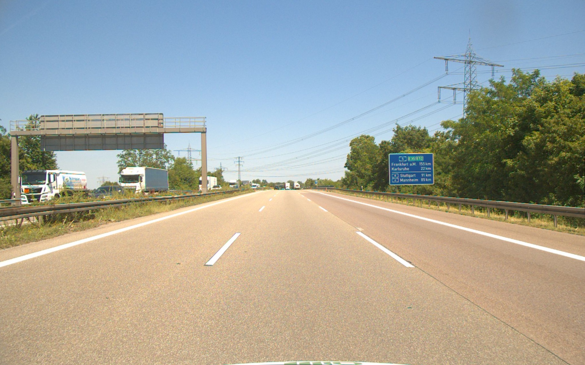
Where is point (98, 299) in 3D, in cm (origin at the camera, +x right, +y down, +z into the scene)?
(-260, 149, 644)

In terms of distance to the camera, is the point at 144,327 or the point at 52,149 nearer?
the point at 144,327

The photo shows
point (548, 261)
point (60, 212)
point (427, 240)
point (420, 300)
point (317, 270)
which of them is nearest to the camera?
point (420, 300)

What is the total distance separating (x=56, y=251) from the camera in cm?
1100

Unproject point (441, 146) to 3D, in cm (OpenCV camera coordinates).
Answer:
(1582, -349, 5393)

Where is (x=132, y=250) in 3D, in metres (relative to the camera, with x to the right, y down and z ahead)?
(-3.74, 1.53, 11.15)

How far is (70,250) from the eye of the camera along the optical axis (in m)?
11.1

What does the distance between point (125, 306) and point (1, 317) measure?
1.33 meters

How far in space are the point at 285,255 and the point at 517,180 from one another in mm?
22475

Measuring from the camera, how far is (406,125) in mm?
64708

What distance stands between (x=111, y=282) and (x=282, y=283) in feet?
8.58

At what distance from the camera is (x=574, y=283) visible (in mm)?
7626

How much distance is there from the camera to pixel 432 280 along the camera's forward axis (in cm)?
772

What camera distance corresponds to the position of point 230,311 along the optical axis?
588cm

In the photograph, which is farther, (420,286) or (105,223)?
(105,223)

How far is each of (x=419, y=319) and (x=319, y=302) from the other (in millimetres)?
1381

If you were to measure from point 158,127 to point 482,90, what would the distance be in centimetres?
3137

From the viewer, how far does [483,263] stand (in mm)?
9494

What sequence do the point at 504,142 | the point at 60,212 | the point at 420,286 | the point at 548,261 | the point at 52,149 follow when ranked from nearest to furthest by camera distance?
the point at 420,286
the point at 548,261
the point at 60,212
the point at 504,142
the point at 52,149

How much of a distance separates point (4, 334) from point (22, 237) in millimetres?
9095

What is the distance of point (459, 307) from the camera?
611 cm

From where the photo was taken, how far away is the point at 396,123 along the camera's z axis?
214 ft

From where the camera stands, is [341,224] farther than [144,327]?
Yes
